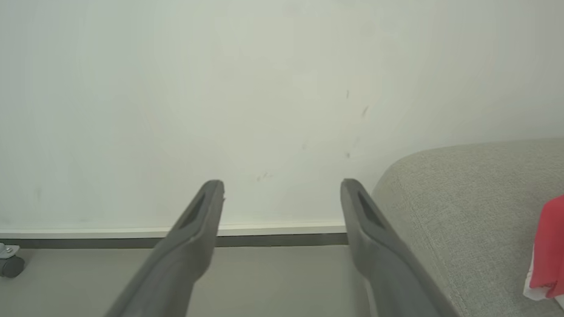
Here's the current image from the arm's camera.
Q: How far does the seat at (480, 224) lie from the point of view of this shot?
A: 11.3 inches or so.
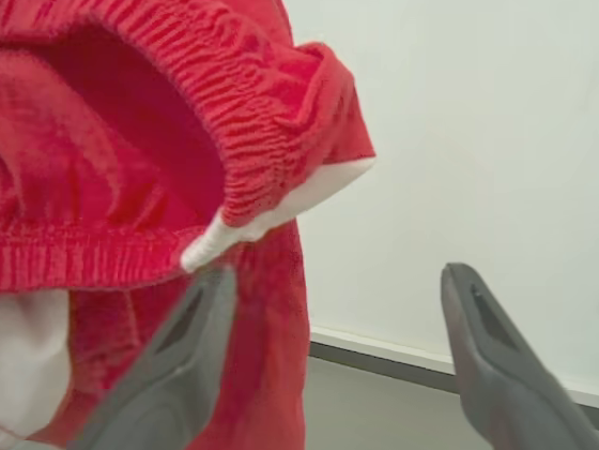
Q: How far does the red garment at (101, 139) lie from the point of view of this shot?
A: 6.0 inches or so.
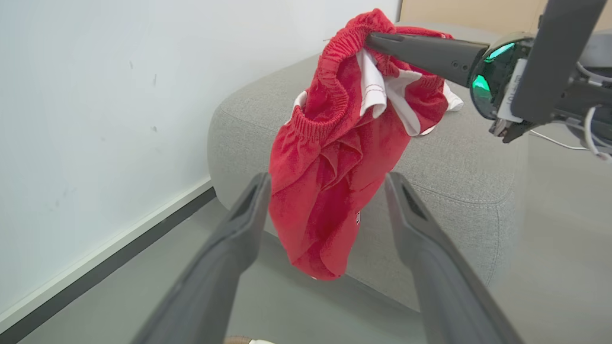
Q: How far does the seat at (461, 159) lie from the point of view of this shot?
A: 15.1 inches or so.
